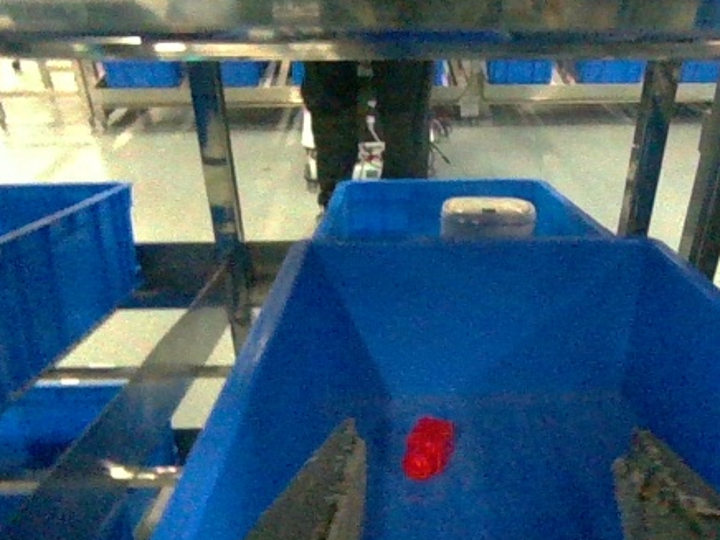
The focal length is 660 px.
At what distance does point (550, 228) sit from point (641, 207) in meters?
0.23

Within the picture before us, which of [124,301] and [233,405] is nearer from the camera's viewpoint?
[233,405]

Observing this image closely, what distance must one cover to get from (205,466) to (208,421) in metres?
0.04

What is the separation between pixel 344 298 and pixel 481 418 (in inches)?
7.23

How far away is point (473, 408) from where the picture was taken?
663mm

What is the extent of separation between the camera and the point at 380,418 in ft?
2.15

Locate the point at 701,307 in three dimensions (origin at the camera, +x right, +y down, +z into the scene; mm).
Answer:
(276, 31, 507)

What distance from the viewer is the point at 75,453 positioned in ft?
1.81

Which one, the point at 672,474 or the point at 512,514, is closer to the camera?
the point at 672,474

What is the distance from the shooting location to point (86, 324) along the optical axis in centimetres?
91.3

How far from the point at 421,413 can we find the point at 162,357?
0.998ft

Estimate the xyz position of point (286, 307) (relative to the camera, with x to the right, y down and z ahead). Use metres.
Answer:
(-0.056, 0.029, 0.501)

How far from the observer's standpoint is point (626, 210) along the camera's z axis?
1.05m

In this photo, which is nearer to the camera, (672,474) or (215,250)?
(672,474)

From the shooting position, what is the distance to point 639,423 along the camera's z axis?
624mm

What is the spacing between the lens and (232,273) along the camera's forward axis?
1.06m

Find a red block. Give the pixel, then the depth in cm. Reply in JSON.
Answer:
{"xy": [425, 448], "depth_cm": 56.3}

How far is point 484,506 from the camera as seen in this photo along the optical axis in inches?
20.91
